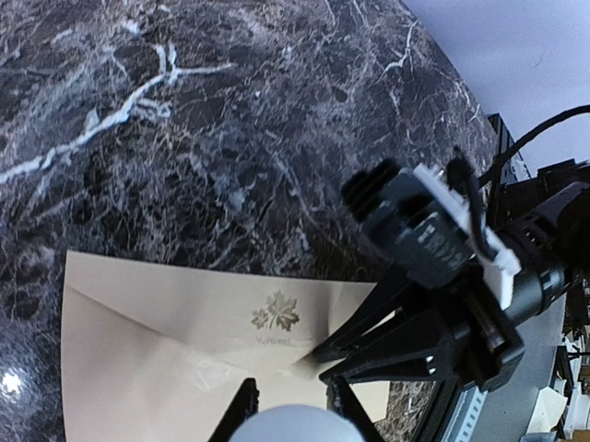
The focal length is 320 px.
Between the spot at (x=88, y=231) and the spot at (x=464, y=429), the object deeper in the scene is the spot at (x=464, y=429).
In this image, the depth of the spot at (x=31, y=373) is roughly 10.6 cm.
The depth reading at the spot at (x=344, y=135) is 23.8 cm.
